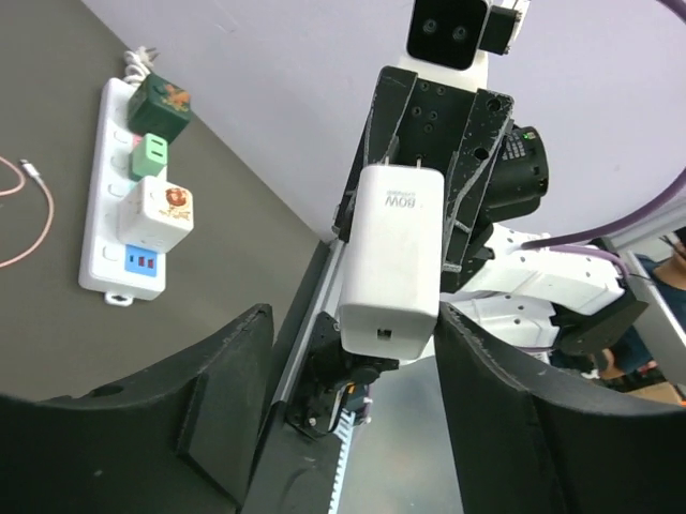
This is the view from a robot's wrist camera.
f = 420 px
Query: If a sonar at the camera pinged, whose echo would come back last, the white adapter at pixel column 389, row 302 or the white power strip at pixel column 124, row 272?
Result: The white power strip.
Query: If the wrist camera were aimed at the white power strip, which way should it pan to aim at the white adapter, right or left?
Result: Right.
Query: Making a collage where they overlap and the real depth order is kept, which of the white adapter or the white power strip goes behind?
Result: The white power strip.
Query: Scanning the image left to right, which of the white adapter or the white power strip would the arm reach last?
Result: The white adapter.
